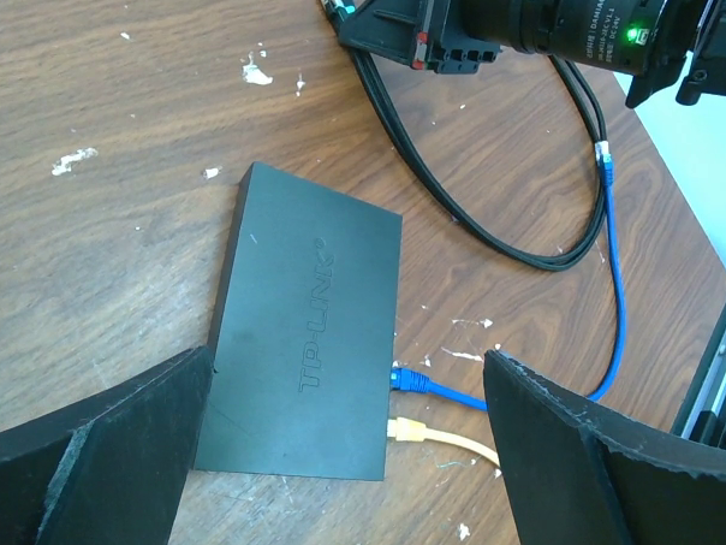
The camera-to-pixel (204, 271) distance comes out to 25.4 cm.
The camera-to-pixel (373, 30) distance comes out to 32.6 cm.
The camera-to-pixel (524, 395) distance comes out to 10.8 cm.
